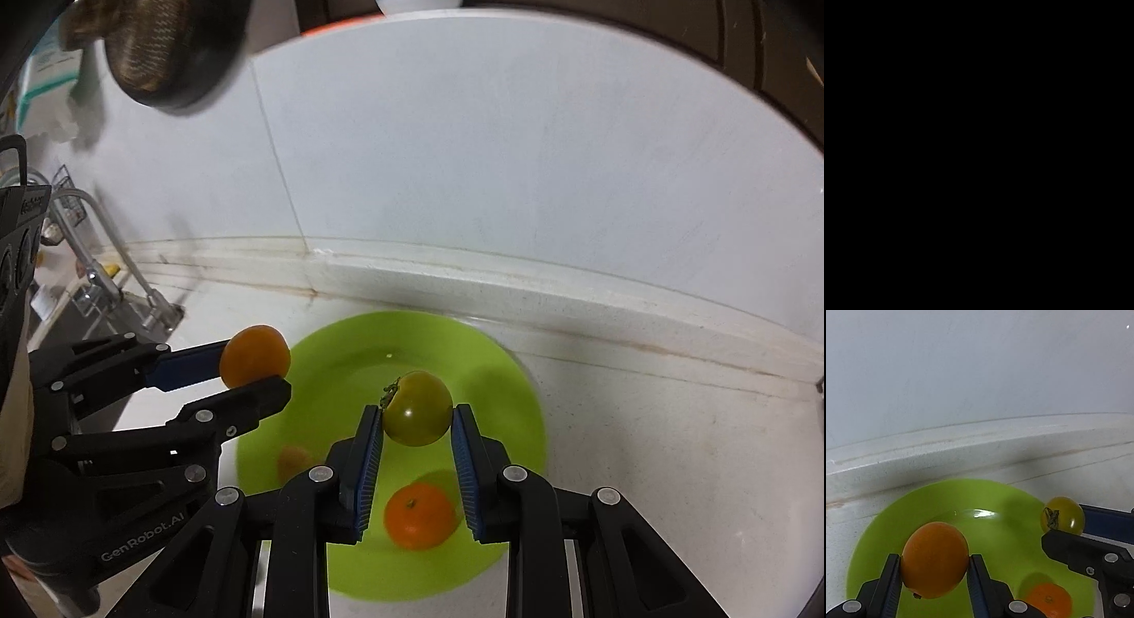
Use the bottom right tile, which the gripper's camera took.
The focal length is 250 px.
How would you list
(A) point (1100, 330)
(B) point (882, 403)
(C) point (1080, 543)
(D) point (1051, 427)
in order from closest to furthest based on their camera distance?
(C) point (1080, 543) → (B) point (882, 403) → (A) point (1100, 330) → (D) point (1051, 427)

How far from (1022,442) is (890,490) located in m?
0.167

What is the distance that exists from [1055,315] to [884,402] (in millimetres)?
191

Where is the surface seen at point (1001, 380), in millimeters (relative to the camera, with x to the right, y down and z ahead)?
(24, -86, 243)

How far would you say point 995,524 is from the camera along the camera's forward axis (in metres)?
0.239

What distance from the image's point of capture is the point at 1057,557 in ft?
0.408

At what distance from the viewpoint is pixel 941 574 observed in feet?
0.307

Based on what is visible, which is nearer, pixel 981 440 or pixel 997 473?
pixel 981 440

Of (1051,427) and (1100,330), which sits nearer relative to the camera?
(1100,330)

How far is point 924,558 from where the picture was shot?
0.310ft

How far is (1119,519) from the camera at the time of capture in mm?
125

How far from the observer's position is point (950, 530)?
0.106 meters

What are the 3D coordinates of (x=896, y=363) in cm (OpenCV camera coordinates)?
(-6.5, -8.5, 18.2)

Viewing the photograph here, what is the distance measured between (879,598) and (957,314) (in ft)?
0.664

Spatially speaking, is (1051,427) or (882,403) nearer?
(882,403)

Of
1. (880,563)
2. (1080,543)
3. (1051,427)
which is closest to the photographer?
(1080,543)

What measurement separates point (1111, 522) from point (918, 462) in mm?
191

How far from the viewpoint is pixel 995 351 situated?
0.216 m

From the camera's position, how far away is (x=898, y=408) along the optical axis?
8.38 inches

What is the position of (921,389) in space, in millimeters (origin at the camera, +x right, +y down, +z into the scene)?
(-51, -69, 210)

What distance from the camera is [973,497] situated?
248 mm

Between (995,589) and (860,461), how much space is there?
19.2cm

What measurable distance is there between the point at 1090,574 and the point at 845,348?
21.6 centimetres
